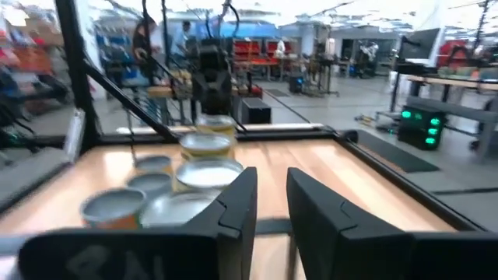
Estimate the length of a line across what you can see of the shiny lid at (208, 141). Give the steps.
Actual span ≈ 6.8 cm
Edges: (180, 140), (230, 143)
Span in pixels = √((230 - 180)² + (143 - 140)²) = 50 px
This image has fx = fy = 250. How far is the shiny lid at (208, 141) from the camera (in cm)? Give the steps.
Distance = focal length · actual span / span in pixels = 250 · 6.8 / 50 = 34.0 cm
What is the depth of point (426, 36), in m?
3.479
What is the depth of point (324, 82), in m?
4.965
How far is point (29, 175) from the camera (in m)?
0.542
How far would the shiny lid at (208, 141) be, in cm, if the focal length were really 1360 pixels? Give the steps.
Distance = focal length · actual span / span in pixels = 1360 · 6.8 / 50 = 185.0 cm
